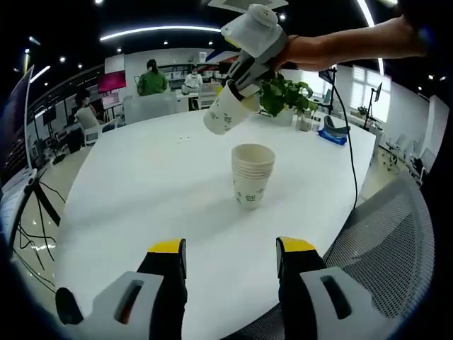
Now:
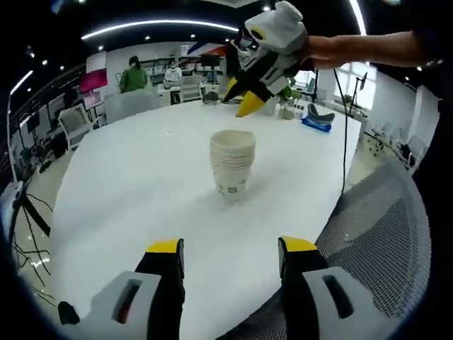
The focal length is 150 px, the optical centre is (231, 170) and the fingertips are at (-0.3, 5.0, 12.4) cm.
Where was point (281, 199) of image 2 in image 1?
[296, 209]
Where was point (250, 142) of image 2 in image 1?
[270, 155]
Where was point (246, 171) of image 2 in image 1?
[264, 181]
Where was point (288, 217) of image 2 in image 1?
[302, 227]
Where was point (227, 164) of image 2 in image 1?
[247, 173]
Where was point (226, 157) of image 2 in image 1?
[246, 167]
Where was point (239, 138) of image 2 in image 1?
[259, 151]
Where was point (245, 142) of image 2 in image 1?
[264, 154]
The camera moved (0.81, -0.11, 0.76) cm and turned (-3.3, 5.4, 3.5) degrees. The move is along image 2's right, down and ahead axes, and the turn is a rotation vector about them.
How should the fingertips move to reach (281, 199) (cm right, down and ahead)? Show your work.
In image 1: (296, 209)
Lens distortion: small
Corrected for the turn = (296, 209) rotated by (3.3, -5.4, -3.5) degrees = (281, 195)
Disparity in y = 195 - 199 = -4 px, too small to triangulate
Estimated depth ~ 29.3 cm
Right of the camera ~ 10.3 cm
Down from the camera ~ 5.9 cm
From the fingertips = (right, down, depth) - fingertips = (10.3, 5.9, 29.3) - (-0.3, 5.0, 12.4) = (10.6, 0.9, 16.9) cm
Between the fingers? no
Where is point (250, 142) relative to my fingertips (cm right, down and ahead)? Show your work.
In image 1: (270, 155)
Lens distortion: small
Corrected for the turn = (270, 155) rotated by (3.3, -5.4, -3.5) degrees = (254, 145)
Disparity in x = 254 - 250 = 4 px, too small to triangulate
Estimated depth ~ 23.6 cm
Right of the camera ~ 3.2 cm
Down from the camera ~ -4.5 cm
From the fingertips = (right, down, depth) - fingertips = (3.2, -4.5, 23.6) - (-0.3, 5.0, 12.4) = (3.5, -9.5, 11.2) cm
Between the fingers? no
